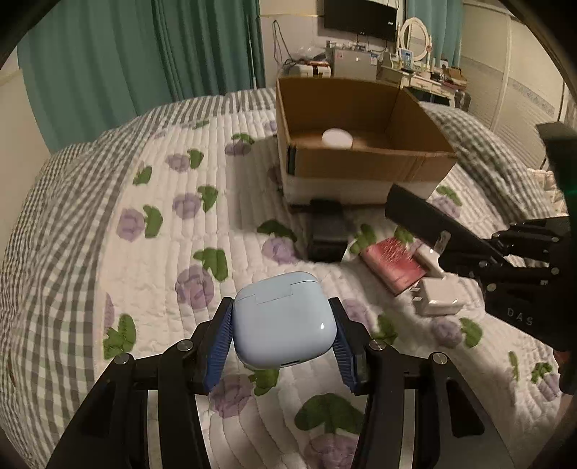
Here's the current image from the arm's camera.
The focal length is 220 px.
* **farther target (the blue earbud case @ (281, 320), the bed @ (151, 274)):** bed
* **more distant of the point at (89, 270) / the point at (384, 76):** point at (384, 76)
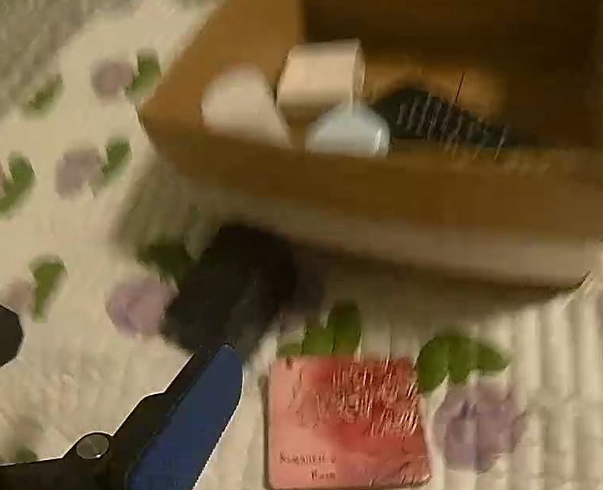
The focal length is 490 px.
* **farther target (the point at (593, 219), the point at (134, 192)):** point at (134, 192)
* **more distant of the open brown cardboard box @ (431, 185) / the point at (438, 149):** point at (438, 149)
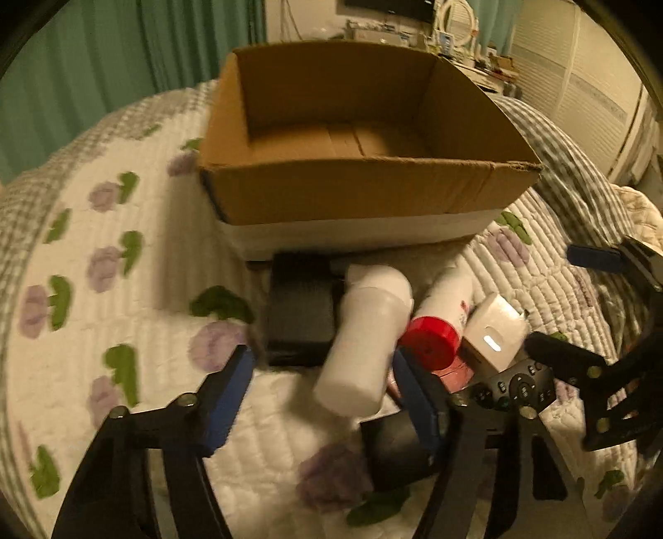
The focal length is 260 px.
* **farther target (the point at (437, 275), the point at (275, 408)):** point at (437, 275)
* **more distant of the white bottle @ (365, 344) / the point at (385, 236):** point at (385, 236)
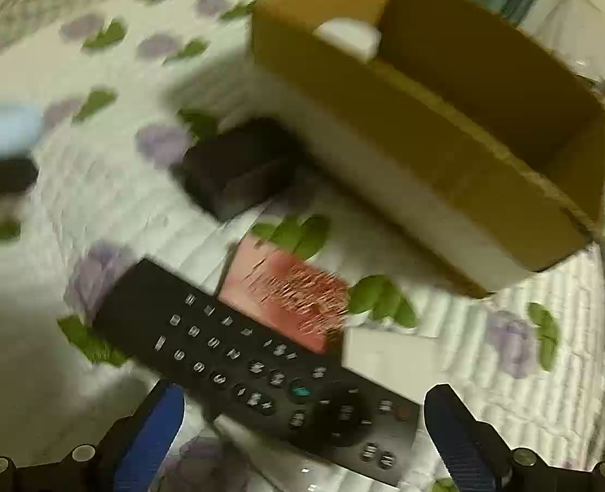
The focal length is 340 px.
* **farther target (the point at (557, 415), the black remote @ (262, 362)):** point at (557, 415)
* **more distant of the point at (514, 183) / the point at (277, 113):** point at (277, 113)
